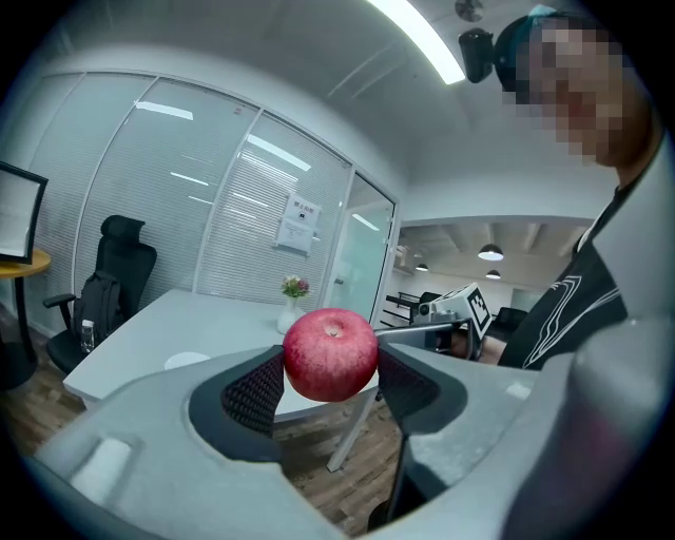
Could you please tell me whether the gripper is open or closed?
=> Closed around a red apple
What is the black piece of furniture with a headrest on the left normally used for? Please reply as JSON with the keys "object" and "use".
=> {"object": "office chair", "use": "sitting at a desk or table"}
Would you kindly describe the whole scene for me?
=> A gripper holds a red apple in a bright office with glass partitions and a wooden-looking floor. Behind it are a white table with flowers in a white vase, and a black office chair with a backpack on it. On the right, a person with a pixelated face wears a dark top and some head-mounted gear.
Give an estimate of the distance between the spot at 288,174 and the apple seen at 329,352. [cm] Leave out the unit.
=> 155.1
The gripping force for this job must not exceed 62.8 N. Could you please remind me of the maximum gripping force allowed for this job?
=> 62.8 N
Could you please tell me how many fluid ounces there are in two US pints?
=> 32 US fluid ounces
